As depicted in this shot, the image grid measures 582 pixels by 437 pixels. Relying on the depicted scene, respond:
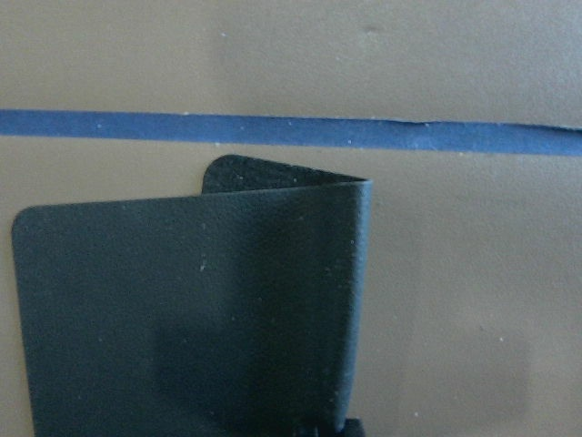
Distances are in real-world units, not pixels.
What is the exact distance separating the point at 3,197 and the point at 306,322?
0.129 metres

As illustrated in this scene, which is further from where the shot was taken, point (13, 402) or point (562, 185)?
point (13, 402)

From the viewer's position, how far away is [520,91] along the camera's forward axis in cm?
14.1

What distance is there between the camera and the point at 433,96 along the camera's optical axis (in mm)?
144

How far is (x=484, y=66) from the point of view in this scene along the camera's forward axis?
14.2cm

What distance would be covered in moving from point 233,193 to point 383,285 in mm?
63

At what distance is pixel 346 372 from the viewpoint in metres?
0.149

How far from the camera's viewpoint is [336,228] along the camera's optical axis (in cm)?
14.3

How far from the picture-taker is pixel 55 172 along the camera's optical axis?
16.3 centimetres

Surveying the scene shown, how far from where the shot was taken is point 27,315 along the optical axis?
166 millimetres

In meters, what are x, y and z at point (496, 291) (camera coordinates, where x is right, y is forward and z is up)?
(0.071, 0.147, -0.026)

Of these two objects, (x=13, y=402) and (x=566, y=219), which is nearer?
(x=566, y=219)

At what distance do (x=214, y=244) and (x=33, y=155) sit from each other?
82mm

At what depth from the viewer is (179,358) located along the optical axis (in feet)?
0.513

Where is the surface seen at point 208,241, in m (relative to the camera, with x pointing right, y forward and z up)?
(-0.030, 0.150, -0.009)

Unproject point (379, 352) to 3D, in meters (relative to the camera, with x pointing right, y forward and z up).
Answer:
(0.032, 0.153, -0.049)

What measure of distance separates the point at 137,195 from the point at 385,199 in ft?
0.302

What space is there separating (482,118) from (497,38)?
2.7cm

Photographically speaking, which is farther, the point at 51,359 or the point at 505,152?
the point at 51,359

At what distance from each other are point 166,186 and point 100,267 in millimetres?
39

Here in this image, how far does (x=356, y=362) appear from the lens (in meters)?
0.154
